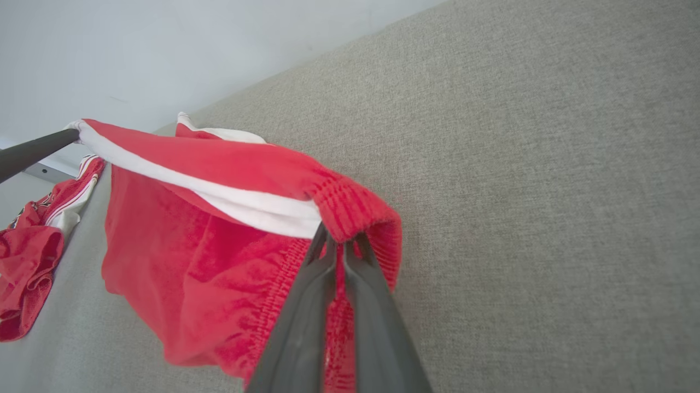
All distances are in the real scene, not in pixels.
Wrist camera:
What is the distance between the spot at <572, 337> and the spot at <366, 117>, measured point to point? Tell me briefly. I'd say 159 mm.
Could you check which is nearer to the camera, the spot at <525, 324> or the spot at <133, 349>? Tell me briefly. The spot at <525, 324> is nearer the lens.
How far back is the spot at <421, 118> relative to the spot at <572, 337>, as seen by the camera? Tell me briefly. 71 mm more distance.
